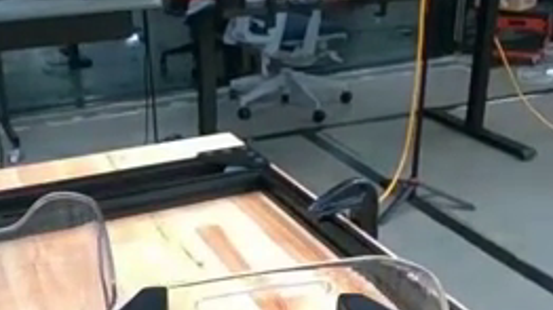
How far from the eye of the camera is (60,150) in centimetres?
312.9

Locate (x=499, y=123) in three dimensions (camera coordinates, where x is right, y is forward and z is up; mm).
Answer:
(1122, 3621, 154)

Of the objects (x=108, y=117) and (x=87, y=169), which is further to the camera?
(x=108, y=117)

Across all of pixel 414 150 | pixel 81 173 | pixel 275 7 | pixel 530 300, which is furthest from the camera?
pixel 414 150

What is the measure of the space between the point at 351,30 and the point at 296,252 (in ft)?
11.110

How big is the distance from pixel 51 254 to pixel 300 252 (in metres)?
0.220

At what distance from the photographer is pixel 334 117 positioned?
3.643 m

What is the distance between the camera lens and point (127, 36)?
1.046m

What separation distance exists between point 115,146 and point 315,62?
49.66 inches

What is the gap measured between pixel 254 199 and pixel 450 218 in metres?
2.055

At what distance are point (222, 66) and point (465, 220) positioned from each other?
1.625 meters

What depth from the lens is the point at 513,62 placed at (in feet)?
15.206

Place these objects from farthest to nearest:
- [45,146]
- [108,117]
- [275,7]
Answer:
1. [108,117]
2. [45,146]
3. [275,7]

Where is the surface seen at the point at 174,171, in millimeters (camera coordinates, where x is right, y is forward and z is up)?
(-112, 736, -19)

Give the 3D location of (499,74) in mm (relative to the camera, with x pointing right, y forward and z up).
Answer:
(1341, 4349, 480)

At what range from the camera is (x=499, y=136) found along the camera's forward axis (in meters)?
3.372

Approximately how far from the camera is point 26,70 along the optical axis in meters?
3.505

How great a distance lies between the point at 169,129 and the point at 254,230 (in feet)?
8.802

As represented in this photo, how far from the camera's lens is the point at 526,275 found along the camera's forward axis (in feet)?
7.403

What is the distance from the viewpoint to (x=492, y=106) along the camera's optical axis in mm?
3873

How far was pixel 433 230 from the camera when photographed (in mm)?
2527
